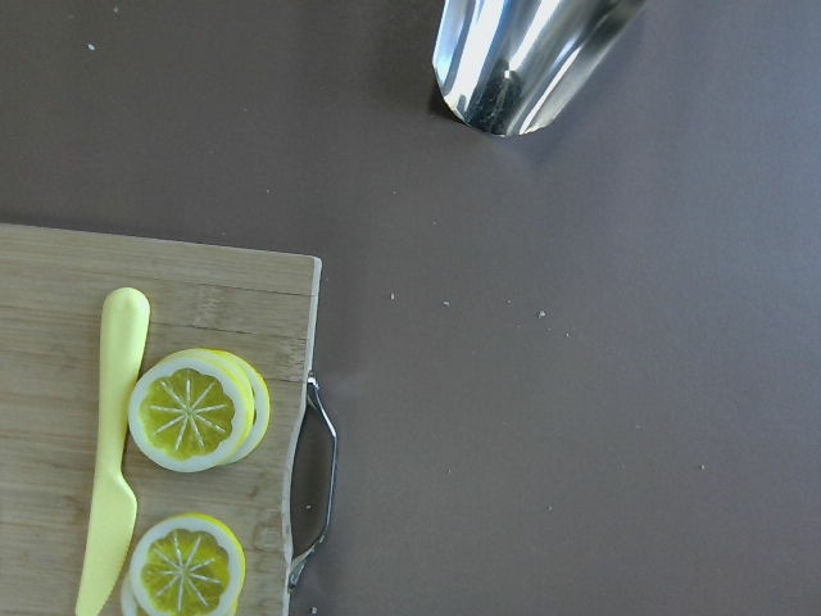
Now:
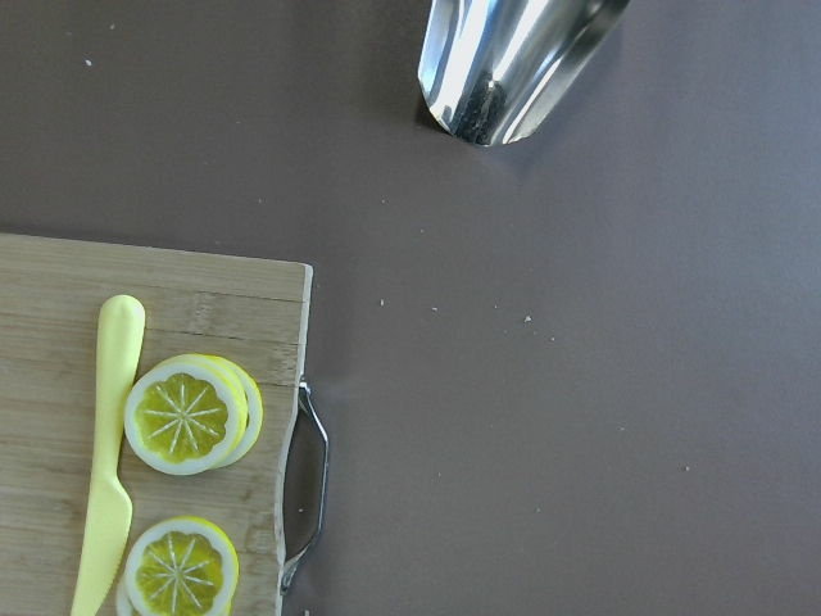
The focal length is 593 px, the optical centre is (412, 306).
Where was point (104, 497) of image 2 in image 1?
[108, 493]
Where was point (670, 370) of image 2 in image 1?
[686, 368]
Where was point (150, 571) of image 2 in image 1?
[155, 569]
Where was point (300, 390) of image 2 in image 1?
[308, 386]
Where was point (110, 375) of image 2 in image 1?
[114, 369]
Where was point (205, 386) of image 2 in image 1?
[212, 382]
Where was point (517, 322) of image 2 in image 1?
[531, 317]
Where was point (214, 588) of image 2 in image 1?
[221, 586]
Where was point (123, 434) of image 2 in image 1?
[128, 430]
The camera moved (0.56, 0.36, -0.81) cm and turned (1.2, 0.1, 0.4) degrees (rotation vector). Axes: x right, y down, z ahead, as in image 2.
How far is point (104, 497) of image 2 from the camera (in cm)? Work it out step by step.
Same point in image 1: (108, 493)
Lens distortion: small
With the camera's turn undone = (108, 493) rotated by (-1.2, -0.1, -0.4) degrees = (106, 509)
Shift in y = 509 − 497 = 12 px
Pixels from centre = 509 − 306 = 203 px
Depth = (focal length × move down − pixels from centre × move ahead) ÷ shift = (593 × 0.36 − 203 × (-0.81)) ÷ 12 = (213.48 − (-164.43)) ÷ 12 = 377.91 ÷ 12 = 31.5 cm
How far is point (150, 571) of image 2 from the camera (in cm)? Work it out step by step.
Same point in image 1: (155, 569)
Lens distortion: small
With the camera's turn undone = (155, 569) rotated by (-1.2, -0.1, -0.4) degrees = (153, 586)
Shift in y = 586 − 571 = 15 px
Pixels from centre = 586 − 306 = 280 px
Depth = (focal length × move down − pixels from centre × move ahead) ÷ shift = (593 × 0.36 − 280 × (-0.81)) ÷ 15 = (213.48 − (-226.8)) ÷ 15 = 440.28 ÷ 15 = 29.4 cm
